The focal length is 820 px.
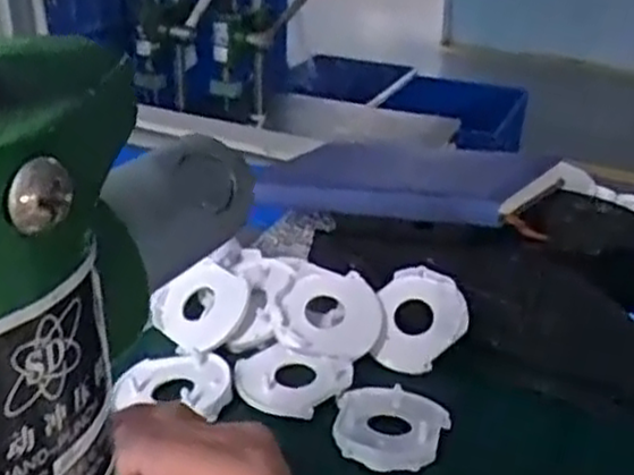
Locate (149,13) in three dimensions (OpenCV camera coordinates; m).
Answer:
(-0.317, -0.425, 1.545)

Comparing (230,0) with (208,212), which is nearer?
(208,212)

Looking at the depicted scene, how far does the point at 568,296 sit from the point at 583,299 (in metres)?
0.010

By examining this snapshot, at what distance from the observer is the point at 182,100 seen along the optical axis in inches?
64.17

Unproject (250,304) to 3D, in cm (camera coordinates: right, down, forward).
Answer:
(-4.4, 4.4, 54.5)

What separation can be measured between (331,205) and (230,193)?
1.327 feet

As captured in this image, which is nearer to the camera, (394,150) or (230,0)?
(394,150)

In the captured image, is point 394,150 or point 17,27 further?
point 17,27

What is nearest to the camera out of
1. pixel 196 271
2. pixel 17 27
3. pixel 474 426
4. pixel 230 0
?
pixel 474 426

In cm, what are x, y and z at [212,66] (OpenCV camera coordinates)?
(-19.8, -32.5, 155.4)

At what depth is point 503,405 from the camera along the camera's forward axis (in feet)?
1.629

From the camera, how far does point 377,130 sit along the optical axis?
1.977 m

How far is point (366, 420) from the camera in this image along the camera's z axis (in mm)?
469

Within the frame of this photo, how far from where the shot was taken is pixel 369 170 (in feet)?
2.271

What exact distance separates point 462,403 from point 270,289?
0.481 ft

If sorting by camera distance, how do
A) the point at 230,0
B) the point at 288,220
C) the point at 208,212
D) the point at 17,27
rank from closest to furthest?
the point at 208,212
the point at 288,220
the point at 17,27
the point at 230,0

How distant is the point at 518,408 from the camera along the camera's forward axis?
19.55 inches

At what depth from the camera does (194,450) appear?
10.36 inches

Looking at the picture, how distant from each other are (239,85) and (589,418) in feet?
3.956

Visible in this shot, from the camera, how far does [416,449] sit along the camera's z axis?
44.4cm

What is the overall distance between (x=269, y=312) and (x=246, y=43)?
1.058 meters

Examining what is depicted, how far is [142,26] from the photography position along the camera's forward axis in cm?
156.1

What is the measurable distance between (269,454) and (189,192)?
12.8 cm
